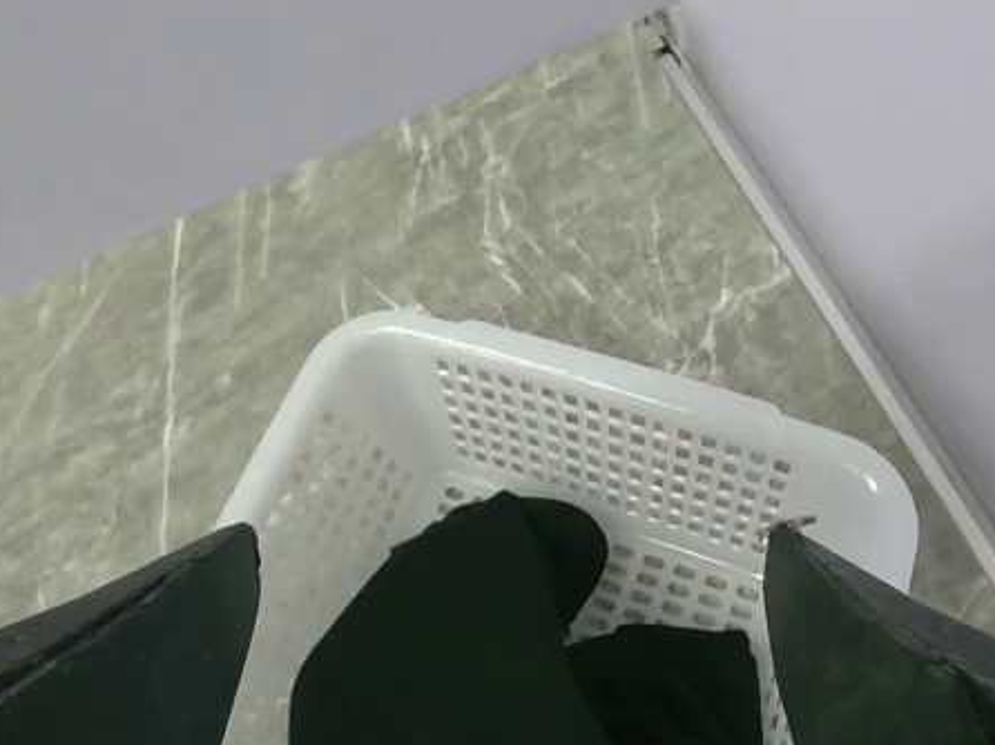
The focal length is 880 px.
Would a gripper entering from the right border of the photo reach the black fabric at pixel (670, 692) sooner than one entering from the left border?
Yes.
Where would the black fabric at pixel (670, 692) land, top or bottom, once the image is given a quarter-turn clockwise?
Bottom.
